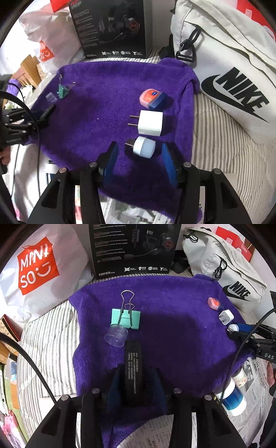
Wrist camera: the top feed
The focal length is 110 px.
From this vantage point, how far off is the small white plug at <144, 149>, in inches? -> 4.5 in
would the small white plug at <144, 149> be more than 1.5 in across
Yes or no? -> no
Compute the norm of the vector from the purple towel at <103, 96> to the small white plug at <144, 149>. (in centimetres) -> 12.6 cm
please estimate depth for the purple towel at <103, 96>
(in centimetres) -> 18.6 cm
